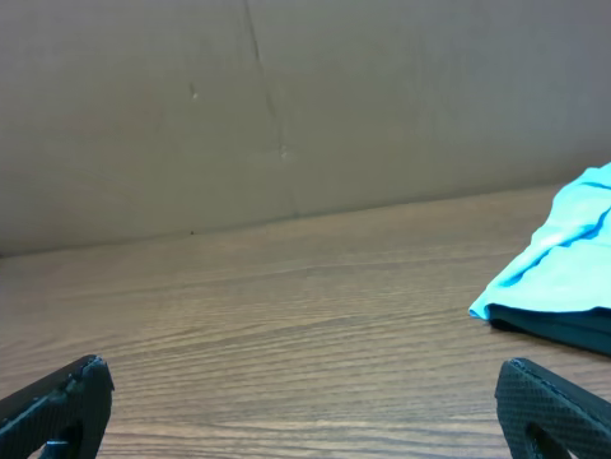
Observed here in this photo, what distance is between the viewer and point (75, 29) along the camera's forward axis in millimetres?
533

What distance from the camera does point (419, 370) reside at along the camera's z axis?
0.330 meters

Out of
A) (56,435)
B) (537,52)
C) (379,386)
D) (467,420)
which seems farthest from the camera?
(537,52)

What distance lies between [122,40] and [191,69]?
0.312ft

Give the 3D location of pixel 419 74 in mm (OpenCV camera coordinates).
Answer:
(145, -197, 525)

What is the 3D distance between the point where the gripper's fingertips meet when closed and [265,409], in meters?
0.257

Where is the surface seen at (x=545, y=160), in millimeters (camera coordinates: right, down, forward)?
(330, -96, 566)

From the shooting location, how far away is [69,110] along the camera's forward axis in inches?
23.42

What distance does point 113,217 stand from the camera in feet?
2.266

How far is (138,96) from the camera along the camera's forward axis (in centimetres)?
57.2

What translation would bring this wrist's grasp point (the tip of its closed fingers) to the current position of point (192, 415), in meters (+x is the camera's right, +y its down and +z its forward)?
(-0.091, 0.117, 0.241)

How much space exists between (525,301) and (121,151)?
56.7 cm

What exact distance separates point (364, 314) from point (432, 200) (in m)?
0.271

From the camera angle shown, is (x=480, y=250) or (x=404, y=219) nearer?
(x=480, y=250)

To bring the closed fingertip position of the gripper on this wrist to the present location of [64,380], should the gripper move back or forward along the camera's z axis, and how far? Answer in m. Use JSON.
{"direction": "back", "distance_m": 0.018}

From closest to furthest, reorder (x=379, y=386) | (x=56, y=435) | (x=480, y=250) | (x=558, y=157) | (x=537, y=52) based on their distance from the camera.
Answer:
(x=56, y=435)
(x=379, y=386)
(x=480, y=250)
(x=537, y=52)
(x=558, y=157)

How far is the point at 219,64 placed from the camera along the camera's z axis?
21.22 inches

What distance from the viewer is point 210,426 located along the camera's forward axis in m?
0.323

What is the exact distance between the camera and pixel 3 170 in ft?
2.186

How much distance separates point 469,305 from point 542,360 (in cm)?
8.4

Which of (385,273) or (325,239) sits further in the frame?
(325,239)

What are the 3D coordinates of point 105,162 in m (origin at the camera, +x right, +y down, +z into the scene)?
(-0.311, -0.104, 0.635)

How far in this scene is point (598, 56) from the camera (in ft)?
1.636

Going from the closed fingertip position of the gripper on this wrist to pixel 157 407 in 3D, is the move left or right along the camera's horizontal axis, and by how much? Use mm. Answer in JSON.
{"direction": "left", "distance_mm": 126}

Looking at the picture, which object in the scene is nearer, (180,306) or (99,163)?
(180,306)

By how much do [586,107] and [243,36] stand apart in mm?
448

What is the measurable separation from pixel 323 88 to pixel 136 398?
419 mm
